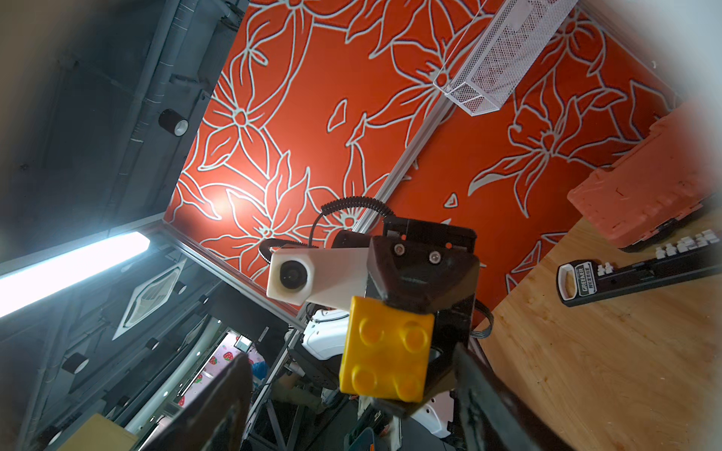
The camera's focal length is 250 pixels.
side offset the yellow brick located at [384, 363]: right by 0.011 meters
